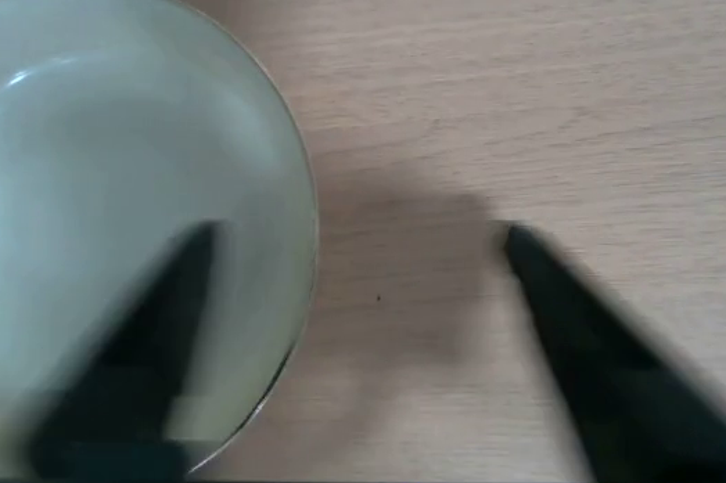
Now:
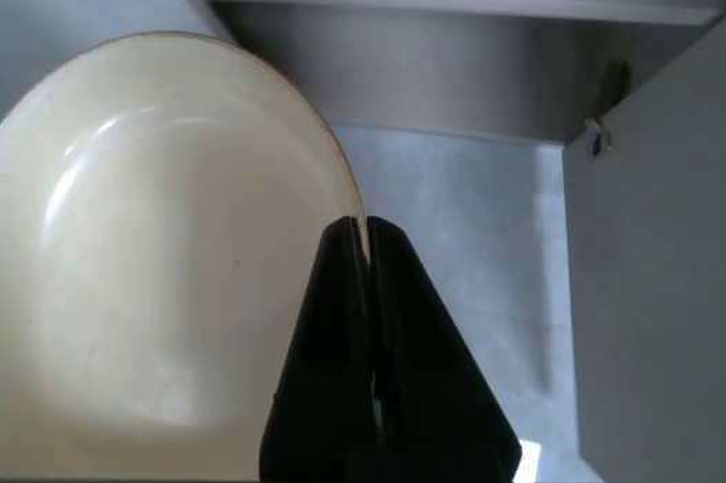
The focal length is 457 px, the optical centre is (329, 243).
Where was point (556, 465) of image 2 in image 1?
out of view
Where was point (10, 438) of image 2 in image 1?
out of view
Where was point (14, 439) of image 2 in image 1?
out of view
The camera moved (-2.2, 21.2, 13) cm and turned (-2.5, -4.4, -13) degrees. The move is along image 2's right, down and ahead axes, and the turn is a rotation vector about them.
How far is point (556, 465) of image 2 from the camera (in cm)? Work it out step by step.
In image 1: out of view, so can't triangulate
Depth ≈ 67.4 cm
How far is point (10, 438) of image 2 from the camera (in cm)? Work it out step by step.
In image 1: out of view, so can't triangulate
Depth ≈ 26.2 cm
